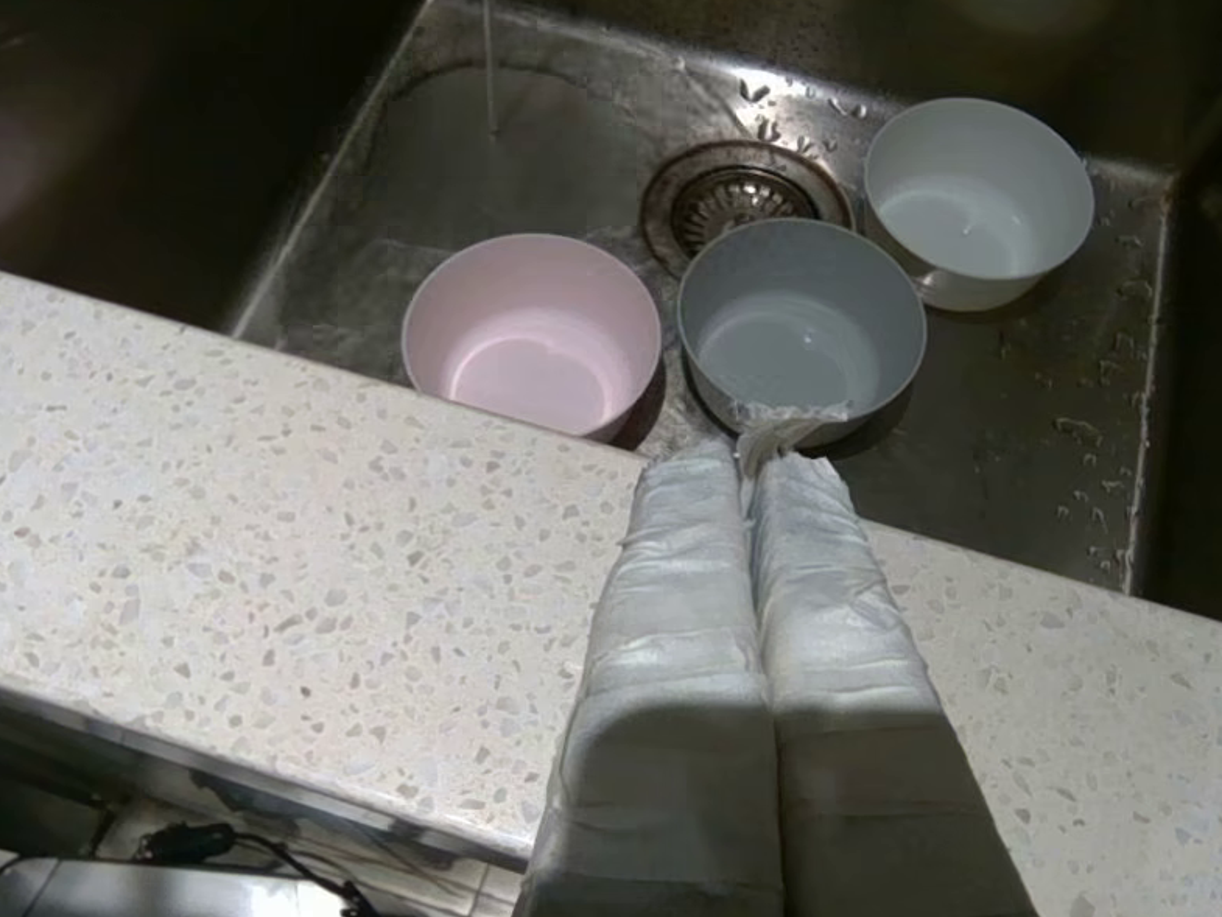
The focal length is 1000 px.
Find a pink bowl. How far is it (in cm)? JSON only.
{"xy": [531, 335], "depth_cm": 51.9}
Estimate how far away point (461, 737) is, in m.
0.225
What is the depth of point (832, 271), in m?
0.511
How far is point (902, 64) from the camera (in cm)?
57.0
